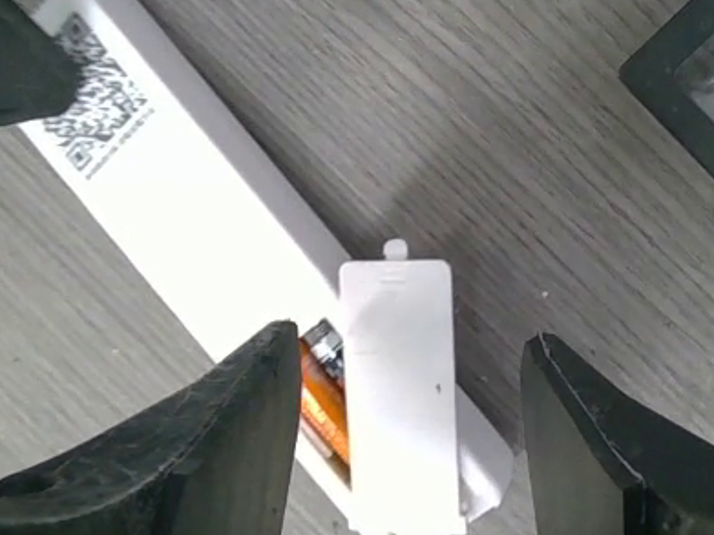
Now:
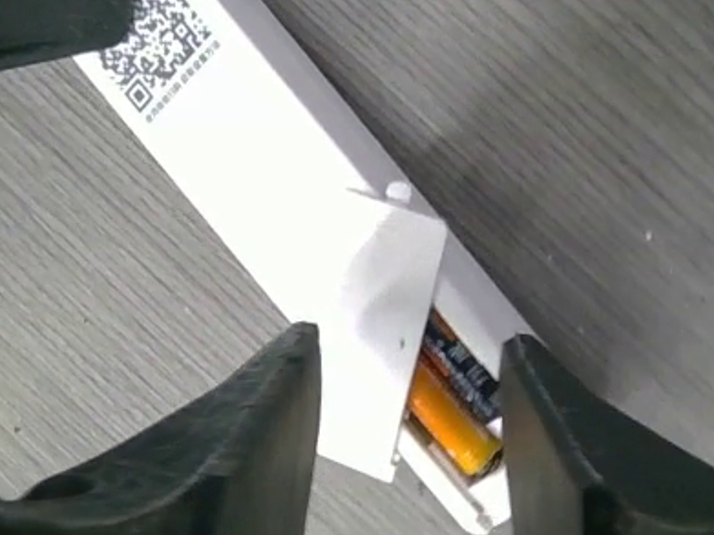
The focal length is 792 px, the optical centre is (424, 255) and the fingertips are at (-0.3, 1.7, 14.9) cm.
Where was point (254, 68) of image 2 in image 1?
[186, 131]
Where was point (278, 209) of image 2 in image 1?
[206, 260]
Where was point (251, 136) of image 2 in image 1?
[182, 194]
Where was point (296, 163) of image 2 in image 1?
[225, 219]
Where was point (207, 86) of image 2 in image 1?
[143, 148]
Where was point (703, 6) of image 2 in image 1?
[593, 93]
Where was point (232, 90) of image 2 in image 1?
[167, 151]
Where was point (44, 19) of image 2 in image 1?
out of view
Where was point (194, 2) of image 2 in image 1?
[131, 72]
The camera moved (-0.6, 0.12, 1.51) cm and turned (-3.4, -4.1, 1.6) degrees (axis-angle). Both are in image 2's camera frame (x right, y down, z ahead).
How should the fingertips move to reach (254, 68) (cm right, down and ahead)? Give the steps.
Same point in image 1: (186, 131)
Lens distortion: small
Corrected for the turn = (186, 131) rotated by (3.4, 4.1, -1.6) degrees = (240, 91)
Parallax in y = 91 - 68 = 23 px
Pixels from centre = 91 - 255 = -164 px
Depth = (focal length · move down - pixels from centre · move ahead) / parallax = (792 · 0.12 - (-164) · 1.51) / 23 = (95.04 - (-247.64)) / 23 = 342.68 / 23 = 14.9 cm
Right of the camera = (x - centre x) · depth / focal length = (254 - 424) · 14.9 / 792 = -3.2 cm
Down from the camera = (y - centre y) · depth / focal length = (68 - 255) · 14.9 / 792 = -3.5 cm
Offset = (right, down, depth) - fingertips = (-3.2, -3.5, 14.9) - (-0.3, 1.7, 14.9) = (-2.9, -5.2, 0.0) cm
Would closing now pinch that exact spot? no
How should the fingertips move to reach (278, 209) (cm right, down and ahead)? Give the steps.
Same point in image 1: (206, 260)
Lens distortion: small, but the parallax is too slight for a reliable depth
Estimated depth ≈ 16.2 cm
Right of the camera = (x - centre x) · depth / focal length = (278 - 424) · 16.2 / 792 = -3.0 cm
Down from the camera = (y - centre y) · depth / focal length = (209 - 255) · 16.2 / 792 = -0.9 cm
Offset = (right, down, depth) - fingertips = (-3.0, -0.9, 16.2) - (-0.3, 1.7, 14.9) = (-2.7, -2.6, 1.3) cm
Would closing now pinch that exact spot? no
